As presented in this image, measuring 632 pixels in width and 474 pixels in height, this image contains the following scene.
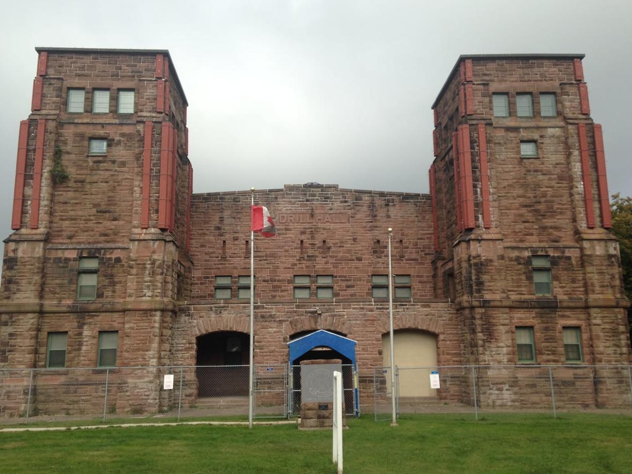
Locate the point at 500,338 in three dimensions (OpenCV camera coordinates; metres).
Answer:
(7.48, 4.09, 22.95)

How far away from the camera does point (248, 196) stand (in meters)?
29.7

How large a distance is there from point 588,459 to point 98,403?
1712 centimetres

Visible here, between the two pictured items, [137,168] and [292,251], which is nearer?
[137,168]

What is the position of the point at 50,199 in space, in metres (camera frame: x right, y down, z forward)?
(-10.96, -1.54, 23.47)

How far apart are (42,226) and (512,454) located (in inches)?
763

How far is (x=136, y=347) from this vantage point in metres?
22.1

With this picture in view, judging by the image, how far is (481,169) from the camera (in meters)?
24.5

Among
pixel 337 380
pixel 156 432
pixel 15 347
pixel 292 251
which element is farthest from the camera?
pixel 292 251

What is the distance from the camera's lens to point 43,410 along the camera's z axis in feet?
70.8

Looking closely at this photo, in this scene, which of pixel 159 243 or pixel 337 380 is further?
pixel 159 243

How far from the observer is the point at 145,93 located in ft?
81.2

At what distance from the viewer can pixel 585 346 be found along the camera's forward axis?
23184 millimetres

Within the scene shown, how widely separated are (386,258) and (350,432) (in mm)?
13890

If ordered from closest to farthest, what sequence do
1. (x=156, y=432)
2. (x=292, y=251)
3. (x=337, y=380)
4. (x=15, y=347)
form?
(x=337, y=380), (x=156, y=432), (x=15, y=347), (x=292, y=251)

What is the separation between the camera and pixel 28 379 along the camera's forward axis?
21579mm

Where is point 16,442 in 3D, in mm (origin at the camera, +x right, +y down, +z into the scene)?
(-8187, 5623, 15471)

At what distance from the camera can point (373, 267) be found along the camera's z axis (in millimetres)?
29071

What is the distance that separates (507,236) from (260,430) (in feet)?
44.2

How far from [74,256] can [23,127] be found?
19.5ft

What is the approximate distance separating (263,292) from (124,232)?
781 cm

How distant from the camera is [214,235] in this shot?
29168 mm
